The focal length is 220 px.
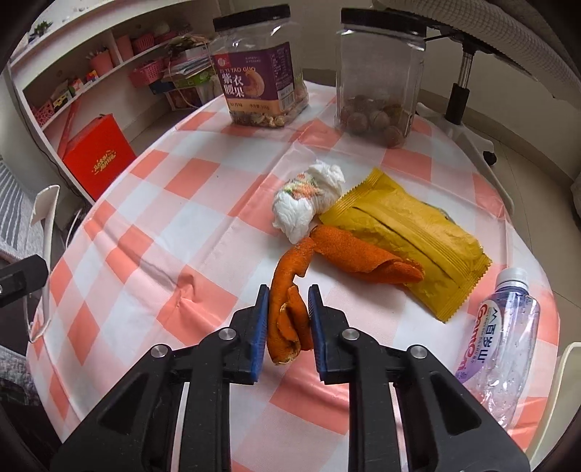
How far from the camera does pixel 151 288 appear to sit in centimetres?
16.6

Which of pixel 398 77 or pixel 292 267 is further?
pixel 398 77

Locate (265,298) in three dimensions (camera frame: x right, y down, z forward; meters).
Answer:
(-0.012, 0.030, 0.106)

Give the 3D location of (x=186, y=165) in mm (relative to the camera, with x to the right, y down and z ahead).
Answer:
(-133, -91, 252)

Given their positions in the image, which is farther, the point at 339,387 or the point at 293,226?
the point at 293,226

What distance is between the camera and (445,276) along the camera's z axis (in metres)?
0.125

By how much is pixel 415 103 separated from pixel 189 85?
1083mm

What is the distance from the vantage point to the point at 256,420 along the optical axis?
0.107 meters

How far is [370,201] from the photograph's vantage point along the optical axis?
6.68 inches

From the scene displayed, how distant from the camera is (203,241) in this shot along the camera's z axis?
7.25 inches

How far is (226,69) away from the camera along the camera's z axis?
0.679ft

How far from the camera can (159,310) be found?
0.504 feet

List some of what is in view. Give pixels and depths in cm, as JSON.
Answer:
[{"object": "crumpled white tissue", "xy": [309, 200], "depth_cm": 16.0}, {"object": "yellow foil wrapper", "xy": [403, 236], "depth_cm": 14.3}, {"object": "curled orange peel", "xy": [291, 316], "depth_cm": 10.4}]

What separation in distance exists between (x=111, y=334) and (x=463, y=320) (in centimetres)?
29.8

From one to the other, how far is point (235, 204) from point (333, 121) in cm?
17.0

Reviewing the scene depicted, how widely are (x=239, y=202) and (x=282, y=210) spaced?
64 millimetres

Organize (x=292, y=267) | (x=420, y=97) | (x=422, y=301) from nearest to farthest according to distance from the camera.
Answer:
(x=292, y=267)
(x=422, y=301)
(x=420, y=97)

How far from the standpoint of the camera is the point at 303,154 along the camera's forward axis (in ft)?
0.737
